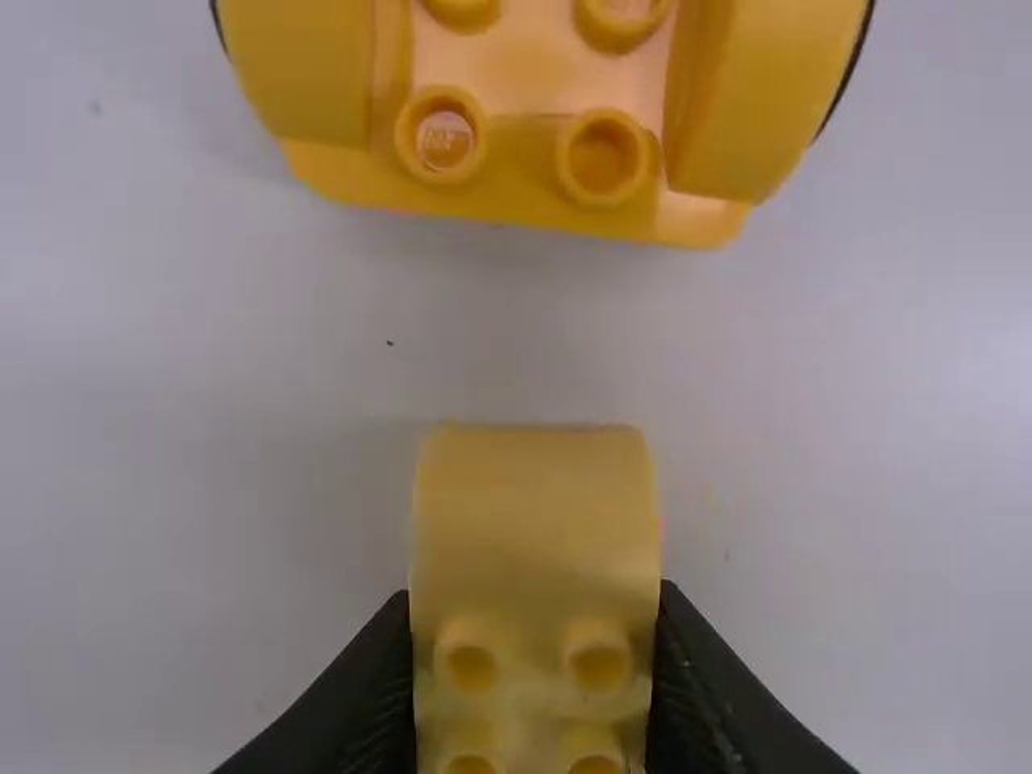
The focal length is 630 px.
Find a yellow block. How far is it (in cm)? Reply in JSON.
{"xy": [536, 581], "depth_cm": 7.6}
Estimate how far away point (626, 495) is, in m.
0.08
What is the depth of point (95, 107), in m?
0.08
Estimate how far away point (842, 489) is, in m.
0.10
